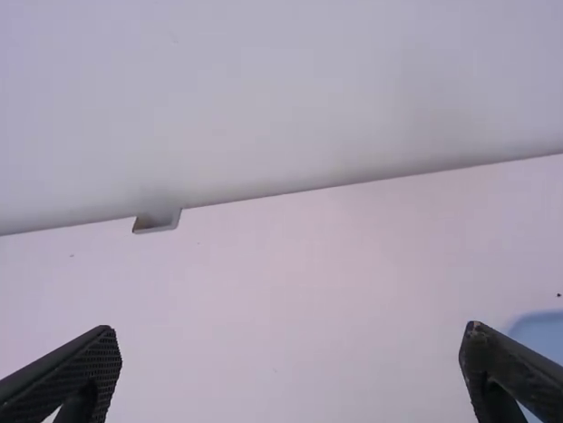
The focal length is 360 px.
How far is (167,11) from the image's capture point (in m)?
0.300

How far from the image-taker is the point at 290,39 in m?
0.316

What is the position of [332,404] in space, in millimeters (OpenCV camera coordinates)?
(41, 154, 282)

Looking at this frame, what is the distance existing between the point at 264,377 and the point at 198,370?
6.3 cm

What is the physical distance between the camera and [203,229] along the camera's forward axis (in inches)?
17.19

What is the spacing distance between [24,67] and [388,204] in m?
0.393

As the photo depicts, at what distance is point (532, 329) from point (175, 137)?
386 mm

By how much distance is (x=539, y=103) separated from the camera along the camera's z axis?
0.358 meters

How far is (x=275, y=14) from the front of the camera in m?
0.300

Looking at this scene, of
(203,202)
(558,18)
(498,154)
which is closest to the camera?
(558,18)

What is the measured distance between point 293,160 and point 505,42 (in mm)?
235

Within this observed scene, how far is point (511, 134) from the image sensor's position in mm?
388

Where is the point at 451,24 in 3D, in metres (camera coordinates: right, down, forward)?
(0.147, -0.162, 0.303)

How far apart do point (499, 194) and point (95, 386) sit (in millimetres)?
400

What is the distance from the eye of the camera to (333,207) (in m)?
0.412

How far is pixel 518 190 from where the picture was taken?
367 millimetres

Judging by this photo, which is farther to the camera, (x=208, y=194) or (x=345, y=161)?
(x=208, y=194)

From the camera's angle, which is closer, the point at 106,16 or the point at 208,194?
the point at 106,16

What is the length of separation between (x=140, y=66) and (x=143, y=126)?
7.2 cm

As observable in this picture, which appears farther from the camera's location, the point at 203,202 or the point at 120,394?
the point at 203,202

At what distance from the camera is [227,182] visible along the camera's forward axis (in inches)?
17.90

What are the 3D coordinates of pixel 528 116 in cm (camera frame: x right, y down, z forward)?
(26.1, -10.1, 37.0)

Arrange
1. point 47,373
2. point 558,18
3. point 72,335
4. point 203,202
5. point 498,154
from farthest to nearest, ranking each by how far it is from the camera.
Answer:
point 203,202 > point 498,154 > point 72,335 > point 558,18 > point 47,373
